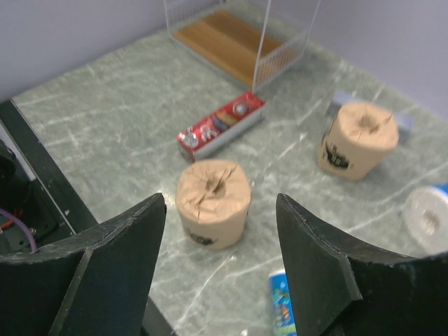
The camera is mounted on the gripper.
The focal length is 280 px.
Operator: Shifting my gaze from the blue-and-white paper towel roll at <425, 213> to the tan roll at <213, 188> in this shot, do my eyes move right or left?
Robot: Left
Operator: In a copy of this image mirrored top-to-bottom, is the tan roll at <213, 188> to the left or right of the blue-and-white paper towel roll at <425, 213>?
Robot: Left
